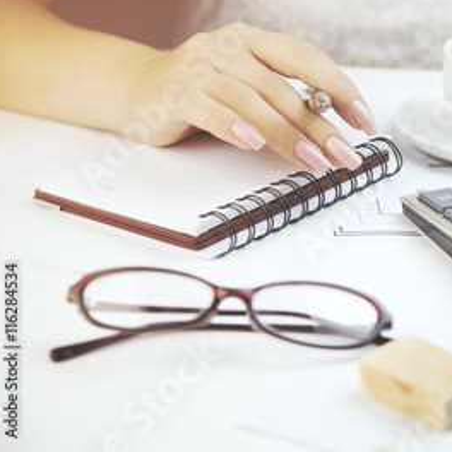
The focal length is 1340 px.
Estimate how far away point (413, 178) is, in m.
0.730
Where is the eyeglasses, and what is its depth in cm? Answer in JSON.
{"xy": [223, 309], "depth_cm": 59.5}
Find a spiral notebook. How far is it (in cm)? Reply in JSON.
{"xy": [209, 192], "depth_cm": 67.4}
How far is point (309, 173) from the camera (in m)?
0.697
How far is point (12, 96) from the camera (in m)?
0.826
